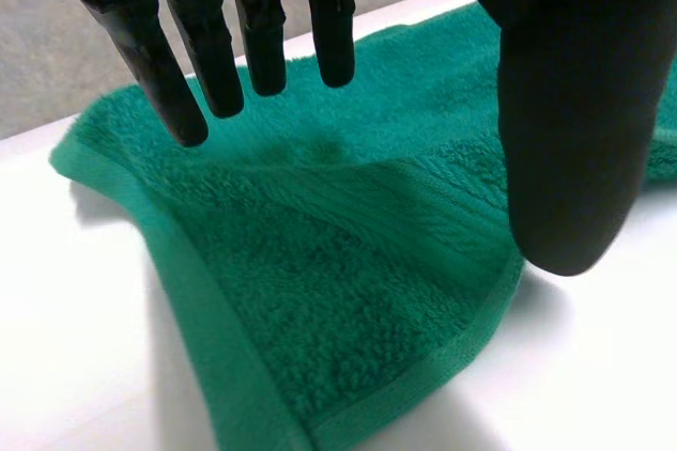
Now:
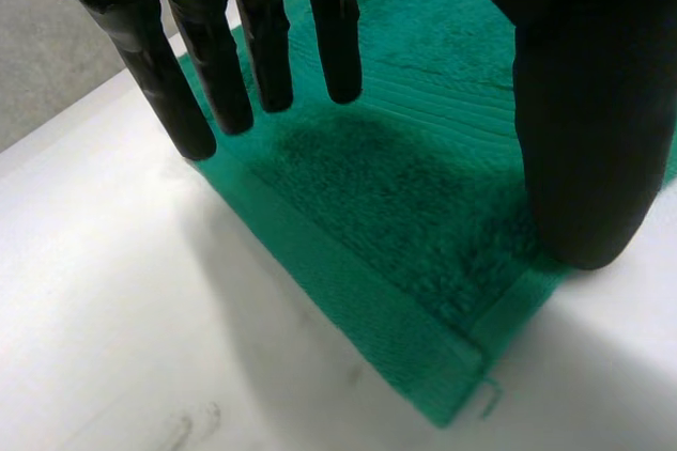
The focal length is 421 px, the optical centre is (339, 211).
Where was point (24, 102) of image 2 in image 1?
[15, 105]
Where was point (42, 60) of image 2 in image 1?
[45, 70]
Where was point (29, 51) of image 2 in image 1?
[35, 60]
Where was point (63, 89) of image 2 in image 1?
[59, 102]
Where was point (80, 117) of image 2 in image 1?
[64, 133]
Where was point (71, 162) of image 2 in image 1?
[31, 179]
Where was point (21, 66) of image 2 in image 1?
[23, 72]
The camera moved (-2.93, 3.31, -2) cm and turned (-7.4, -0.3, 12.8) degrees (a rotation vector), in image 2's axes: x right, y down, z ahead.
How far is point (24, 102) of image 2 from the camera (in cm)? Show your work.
In image 1: (15, 105)
Lens distortion: small
With the camera's turn undone = (15, 105) rotated by (7.4, 0.3, -12.8) degrees = (-13, 124)
Shift in x = -13 − 24 = -37 px
Pixels from centre = -13 − 339 = -352 px
Depth = (focal length × move right − pixels from centre × move ahead) ÷ shift = (421 × (-2.93) − (-352) × (-2)) ÷ (-37) = (-1233.53 − 704) ÷ (-37) = -1937.53 ÷ (-37) = 52.4 cm
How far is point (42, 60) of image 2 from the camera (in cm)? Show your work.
In image 1: (45, 70)
Lens distortion: small
With the camera's turn undone = (45, 70) rotated by (7.4, 0.3, -12.8) degrees = (5, 81)
Shift in x = 5 − 42 = -37 px
Pixels from centre = 5 − 339 = -334 px
Depth = (focal length × move right − pixels from centre × move ahead) ÷ shift = (421 × (-2.93) − (-334) × (-2)) ÷ (-37) = (-1233.53 − 668) ÷ (-37) = -1901.53 ÷ (-37) = 51.4 cm
